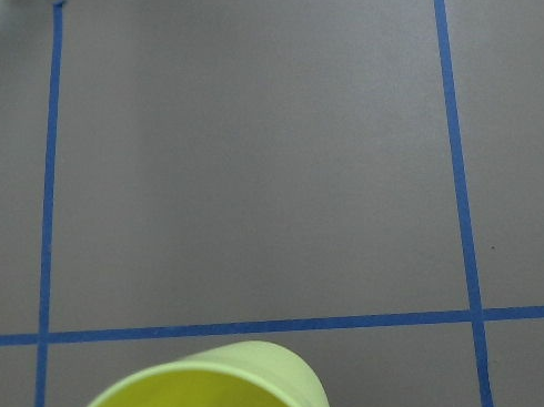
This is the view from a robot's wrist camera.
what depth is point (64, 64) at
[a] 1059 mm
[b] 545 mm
b
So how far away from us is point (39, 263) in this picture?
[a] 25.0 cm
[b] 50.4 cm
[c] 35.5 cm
b
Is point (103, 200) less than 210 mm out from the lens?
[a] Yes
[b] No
b
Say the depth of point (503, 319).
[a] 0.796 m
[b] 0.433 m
b
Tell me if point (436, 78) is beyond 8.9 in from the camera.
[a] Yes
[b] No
a
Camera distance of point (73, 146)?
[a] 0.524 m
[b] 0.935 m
a
